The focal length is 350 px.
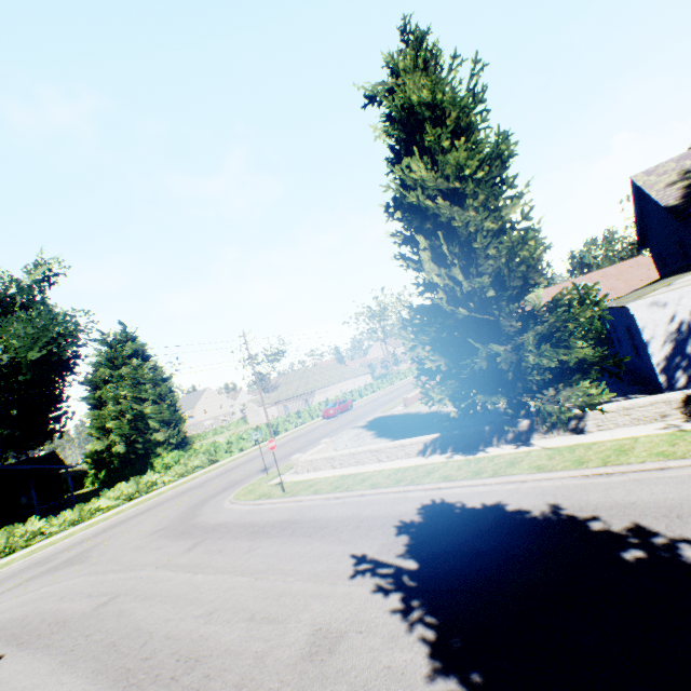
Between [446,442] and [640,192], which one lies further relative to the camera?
[640,192]

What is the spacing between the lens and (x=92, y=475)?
150 feet

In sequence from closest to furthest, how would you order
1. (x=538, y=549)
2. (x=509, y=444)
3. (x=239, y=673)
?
1. (x=239, y=673)
2. (x=538, y=549)
3. (x=509, y=444)

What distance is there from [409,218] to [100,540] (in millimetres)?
20474

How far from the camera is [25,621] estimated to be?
395 inches

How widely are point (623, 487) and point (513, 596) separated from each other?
404 centimetres

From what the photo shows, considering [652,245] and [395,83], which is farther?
[652,245]

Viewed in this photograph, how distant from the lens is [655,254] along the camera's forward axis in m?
26.0

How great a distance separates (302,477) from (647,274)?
5234 centimetres

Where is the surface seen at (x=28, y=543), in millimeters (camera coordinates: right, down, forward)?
(-18043, 11281, 19672)

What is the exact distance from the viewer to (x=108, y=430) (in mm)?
47562

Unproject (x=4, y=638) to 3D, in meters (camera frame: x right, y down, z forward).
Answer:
(-9.20, 7.92, 9.34)

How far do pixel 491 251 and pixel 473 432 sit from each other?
6404 mm

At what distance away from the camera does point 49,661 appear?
7617mm

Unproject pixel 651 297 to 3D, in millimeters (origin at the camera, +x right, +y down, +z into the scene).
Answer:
(11040, -1733, 12461)

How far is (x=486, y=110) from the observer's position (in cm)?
1142

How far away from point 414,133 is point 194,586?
16.3 meters

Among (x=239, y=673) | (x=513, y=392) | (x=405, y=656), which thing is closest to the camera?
(x=405, y=656)

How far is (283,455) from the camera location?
24.8m

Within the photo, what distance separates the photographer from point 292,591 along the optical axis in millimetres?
7383

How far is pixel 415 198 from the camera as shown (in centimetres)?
1172

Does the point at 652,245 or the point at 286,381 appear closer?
the point at 652,245

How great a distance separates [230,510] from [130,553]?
12.5 ft
